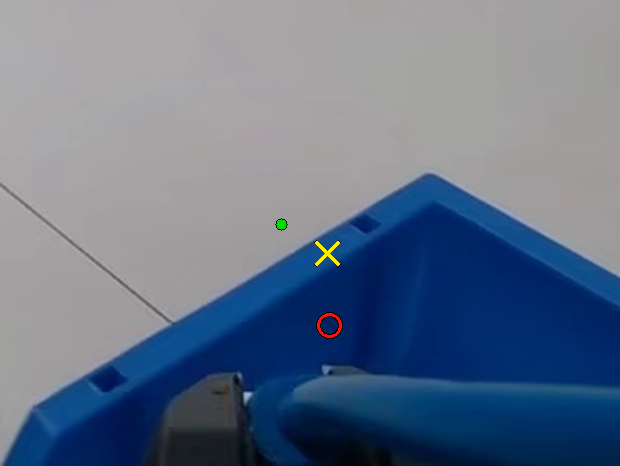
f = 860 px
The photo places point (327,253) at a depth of 22.8cm.
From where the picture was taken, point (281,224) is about 37.0cm away.
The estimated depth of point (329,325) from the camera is 23.8cm.
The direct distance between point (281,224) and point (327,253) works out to 14.3cm.
